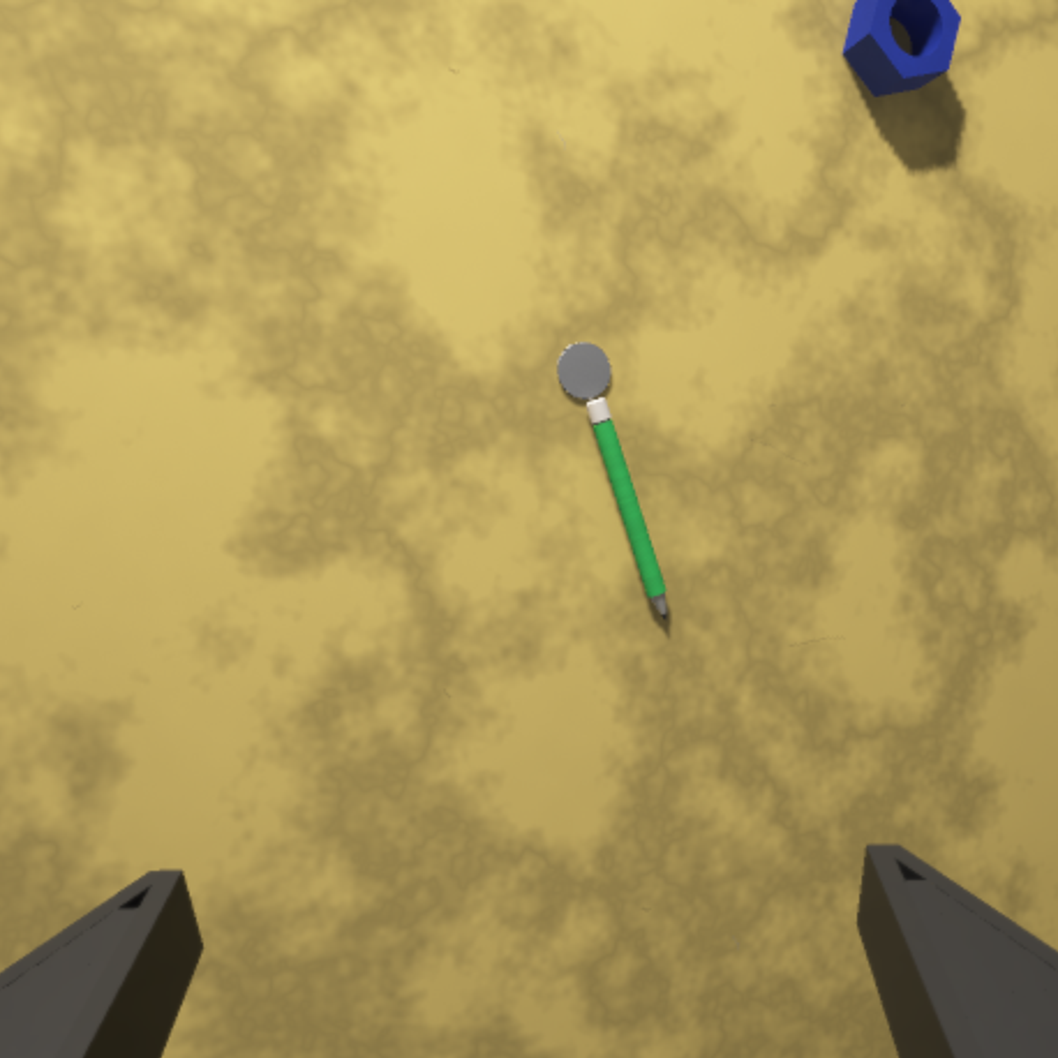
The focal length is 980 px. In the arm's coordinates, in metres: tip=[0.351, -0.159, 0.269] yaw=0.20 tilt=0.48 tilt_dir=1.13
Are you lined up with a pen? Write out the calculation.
Pen: pixel (627, 502)
Where the gripper would land: (378, 652)
Offset right in the picture ≈ 0.097 m
Offset up in the picture ≈ 0.053 m
Picture right, in the arm's axes = (cos(yaw), sin(yaw)) = (cos(0.20), sin(0.20)) = (0.980, 0.199)
Picture up, in the arm's axes = (-sin(yaw), cos(yaw)) = (-0.199, 0.980)
Move = offset right × picture right + offset up × picture up = 0.097 × (0.980, 0.199) + 0.053 × (-0.199, 0.980) = (0.085, 0.071) m
Goal = tip + move = (0.351, -0.159) + (0.085, 0.071) = (0.436, -0.088) m
Distance to move = √(0.085² + 0.071²) = 0.111 m
Lined up (within 0.02 m)? 0.111 ≥ 0.02, so no
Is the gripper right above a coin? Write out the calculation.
Coin: pixel (583, 370)
Where the gripper would land: (378, 652)
Offset right in the picture ≈ 0.083 m
Offset up in the picture ≈ 0.104 m
Picture right, in the arm's axes = (cos(yaw), sin(yaw)) = (cos(0.20), sin(0.20)) = (0.980, 0.199)
Picture up, in the arm's axes = (-sin(yaw), cos(yaw)) = (-0.199, 0.980)
Move = offset right × picture right + offset up × picture up = 0.083 × (0.980, 0.199) + 0.104 × (-0.199, 0.980) = (0.061, 0.118) m
Goal = tip + move = (0.351, -0.159) + (0.061, 0.118) = (0.412, -0.041) m
Distance to move = √(0.061² + 0.118²) = 0.133 m
Lined up (within 0.02 m)? 0.133 ≥ 0.02, so no
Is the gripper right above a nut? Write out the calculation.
Nut: pixel (883, 54)
Where the gripper would land: (378, 652)
Offset right in the picture ≈ 0.207 m
Offset up in the picture ≈ 0.227 m
Picture right, in the arm's axes = (cos(yaw), sin(yaw)) = (cos(0.20), sin(0.20)) = (0.980, 0.199)
Picture up, in the arm's axes = (-sin(yaw), cos(yaw)) = (-0.199, 0.980)
Move = offset right × picture right + offset up × picture up = 0.207 × (0.980, 0.199) + 0.227 × (-0.199, 0.980) = (0.158, 0.264) m
Goal = tip + move = (0.351, -0.159) + (0.158, 0.264) = (0.509, 0.105) m
Distance to move = √(0.158² + 0.264²) = 0.308 m
Lined up (within 0.02 m)? 0.308 ≥ 0.02, so no
